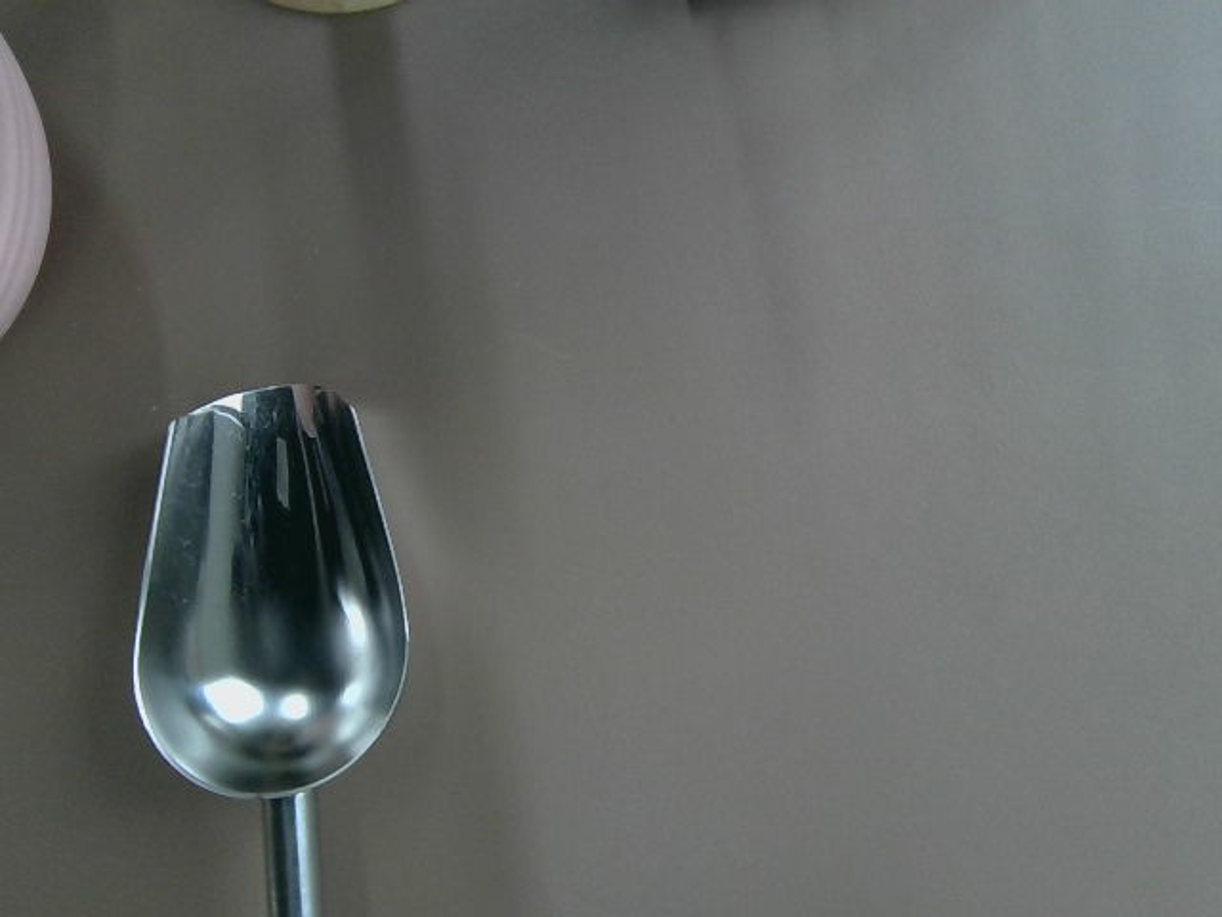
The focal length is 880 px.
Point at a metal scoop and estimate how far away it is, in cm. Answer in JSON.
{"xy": [273, 619], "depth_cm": 32.6}
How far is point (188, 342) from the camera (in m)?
0.348
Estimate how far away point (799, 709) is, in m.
0.354
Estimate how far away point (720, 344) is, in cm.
35.1
